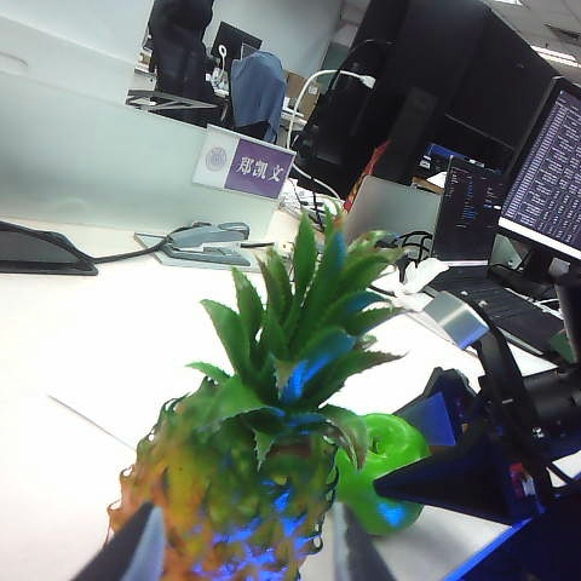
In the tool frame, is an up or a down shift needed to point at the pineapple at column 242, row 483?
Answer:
down
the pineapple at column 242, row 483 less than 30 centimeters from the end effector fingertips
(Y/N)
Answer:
Y
